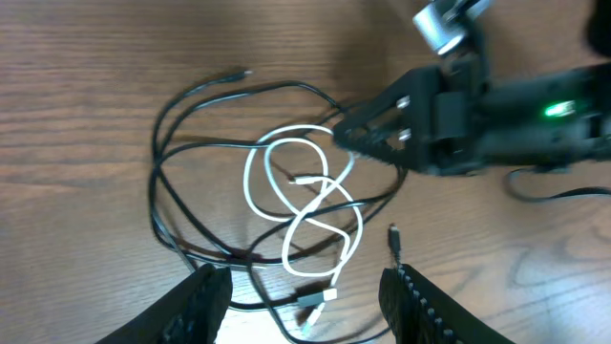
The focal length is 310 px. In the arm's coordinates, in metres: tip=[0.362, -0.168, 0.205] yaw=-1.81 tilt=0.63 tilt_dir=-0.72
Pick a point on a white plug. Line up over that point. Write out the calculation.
White plug: pixel (314, 315)
Where the gripper would land: (236, 226)
Offset right in the image: about 0.081 m
Offset up in the image: about -0.091 m
Image right, in the arm's axes = (cos(yaw), sin(yaw)) = (cos(-1.81), sin(-1.81)) = (-0.237, -0.972)
Image up, in the arm's axes = (-sin(yaw), cos(yaw)) = (0.972, -0.237)
Move = offset right * image right + offset up * image up = 0.081 * (-0.237, -0.972) + (-0.091) * (0.972, -0.237) = (-0.108, -0.057) m
New position = tip + move = (0.362, -0.168) + (-0.108, -0.057) = (0.254, -0.225) m
Length of the move = sqrt((-0.108)^2 + (-0.057)^2) = 0.122 m
Lined up already (within 0.02 m)? 0.122 >= 0.02, so no
